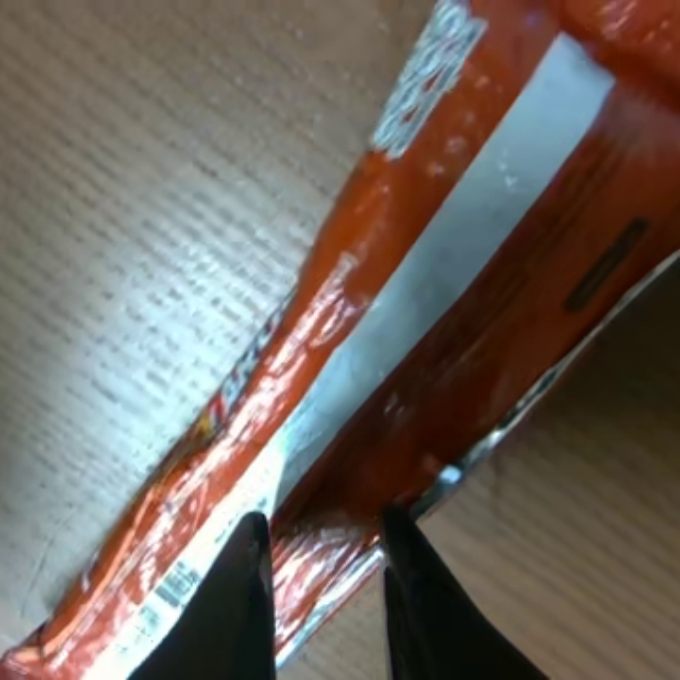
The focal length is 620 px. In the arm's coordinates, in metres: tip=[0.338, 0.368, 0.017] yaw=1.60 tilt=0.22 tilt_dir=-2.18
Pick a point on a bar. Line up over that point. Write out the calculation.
Bar: pixel (467, 284)
Spot straight below the gripper: (320, 515)
Offset right in the image ≈ 0.022 m
Offset up in the image ≈ 0.041 m
Image right, in the arm's axes = (cos(yaw), sin(yaw)) = (cos(1.60), sin(1.60)) = (-0.029, 1.000)
Image up, in the arm's axes = (-sin(yaw), cos(yaw)) = (-1.000, -0.029)
Move = offset right * image right + offset up * image up = 0.022 * (-0.029, 1.000) + 0.041 * (-1.000, -0.029) = (-0.042, 0.021) m
New position = tip + move = (0.338, 0.368) + (-0.042, 0.021) = (0.296, 0.389) m
Distance to move = sqrt((-0.042)^2 + 0.021^2) = 0.047 m
Lined up to begin with (within 0.02 m)? 0.047 >= 0.02, so no
